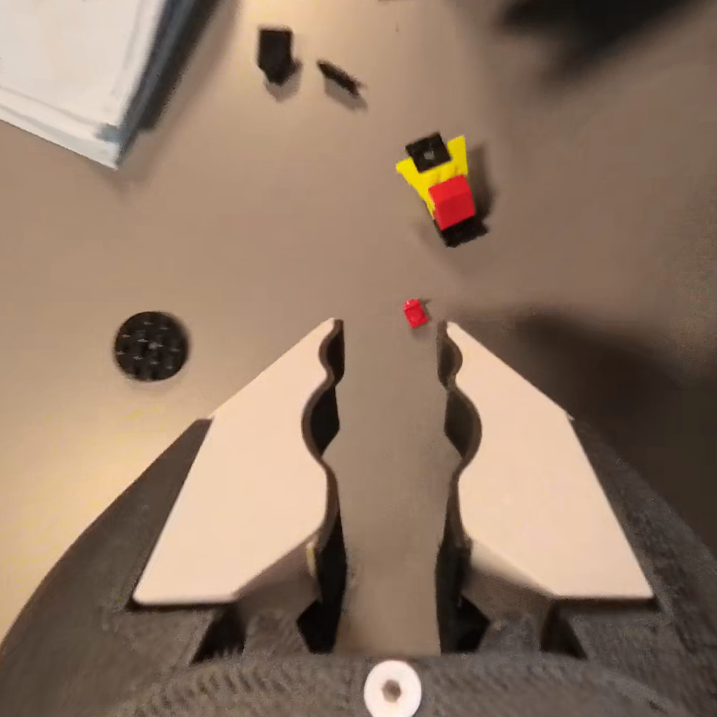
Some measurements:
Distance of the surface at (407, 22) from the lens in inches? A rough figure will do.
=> 9 inches.
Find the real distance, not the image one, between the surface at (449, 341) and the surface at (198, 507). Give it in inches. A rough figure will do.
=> 3 inches.
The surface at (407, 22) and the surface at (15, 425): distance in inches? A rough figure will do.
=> 10 inches.
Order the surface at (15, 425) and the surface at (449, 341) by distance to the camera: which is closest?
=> The surface at (449, 341).
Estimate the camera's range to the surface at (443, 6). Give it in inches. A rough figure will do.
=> 9 inches.
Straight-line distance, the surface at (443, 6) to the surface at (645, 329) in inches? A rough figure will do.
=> 7 inches.
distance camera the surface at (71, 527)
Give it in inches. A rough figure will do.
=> 8 inches.
